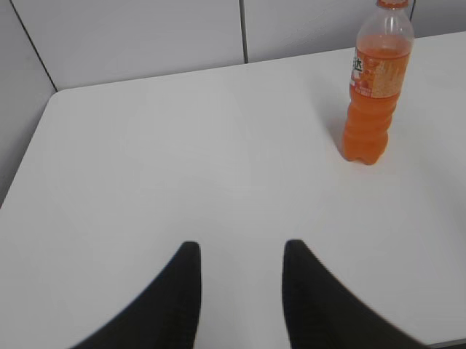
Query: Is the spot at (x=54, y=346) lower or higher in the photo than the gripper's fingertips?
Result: The spot at (x=54, y=346) is lower in the photo.
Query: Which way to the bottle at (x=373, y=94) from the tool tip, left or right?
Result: My answer: right.
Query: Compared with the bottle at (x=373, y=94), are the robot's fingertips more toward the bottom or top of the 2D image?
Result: The robot's fingertips are nearer the bottom of the 2D image than the bottle at (x=373, y=94).
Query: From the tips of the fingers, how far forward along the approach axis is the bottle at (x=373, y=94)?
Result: It's 330 millimeters.
